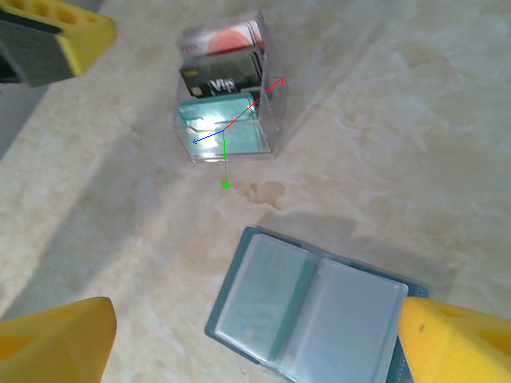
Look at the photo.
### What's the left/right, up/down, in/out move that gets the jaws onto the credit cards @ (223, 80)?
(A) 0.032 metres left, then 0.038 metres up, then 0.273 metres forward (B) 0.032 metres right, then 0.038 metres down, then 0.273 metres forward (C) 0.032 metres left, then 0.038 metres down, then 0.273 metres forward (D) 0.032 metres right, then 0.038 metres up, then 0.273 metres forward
A

